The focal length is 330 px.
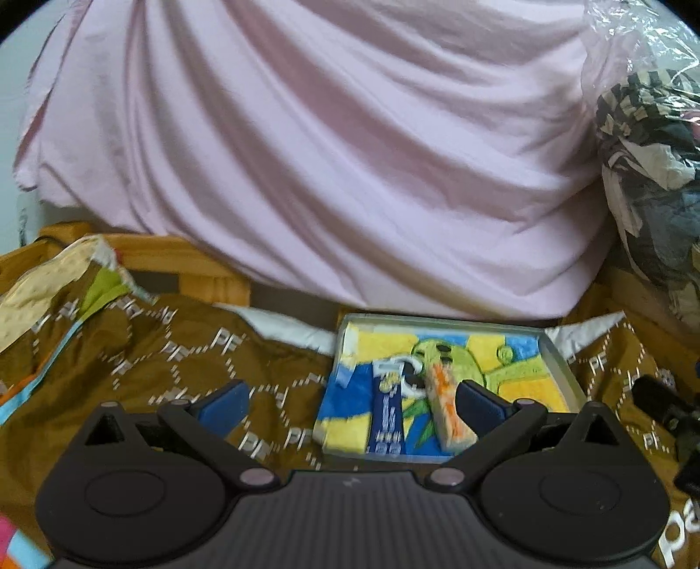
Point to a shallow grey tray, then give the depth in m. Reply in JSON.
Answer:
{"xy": [565, 372], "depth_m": 0.413}

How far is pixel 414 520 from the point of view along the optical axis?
47 mm

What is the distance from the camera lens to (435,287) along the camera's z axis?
0.473 m

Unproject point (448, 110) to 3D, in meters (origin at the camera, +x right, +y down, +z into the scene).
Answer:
(0.153, -0.312, 0.439)

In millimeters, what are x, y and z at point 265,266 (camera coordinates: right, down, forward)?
(-123, -53, 444)

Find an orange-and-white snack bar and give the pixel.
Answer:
(449, 414)

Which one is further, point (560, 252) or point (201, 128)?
point (560, 252)

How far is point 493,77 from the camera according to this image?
1.398ft

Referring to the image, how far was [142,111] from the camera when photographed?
14.44 inches

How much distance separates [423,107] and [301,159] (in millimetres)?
216

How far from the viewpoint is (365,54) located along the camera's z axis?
1.300ft

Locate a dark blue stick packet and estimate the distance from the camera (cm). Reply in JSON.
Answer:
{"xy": [387, 416], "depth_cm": 36.4}

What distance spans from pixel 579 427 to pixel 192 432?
104 millimetres

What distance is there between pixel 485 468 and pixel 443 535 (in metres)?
0.023

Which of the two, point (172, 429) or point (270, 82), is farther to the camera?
point (270, 82)

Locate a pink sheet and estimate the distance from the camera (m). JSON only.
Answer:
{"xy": [328, 153], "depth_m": 0.414}

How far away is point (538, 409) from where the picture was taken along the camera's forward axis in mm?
83

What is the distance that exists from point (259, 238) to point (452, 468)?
41.4 cm

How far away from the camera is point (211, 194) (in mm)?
407

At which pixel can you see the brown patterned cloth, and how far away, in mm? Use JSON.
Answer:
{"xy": [145, 363], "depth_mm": 312}

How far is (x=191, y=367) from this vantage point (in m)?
0.337

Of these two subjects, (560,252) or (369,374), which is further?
(560,252)
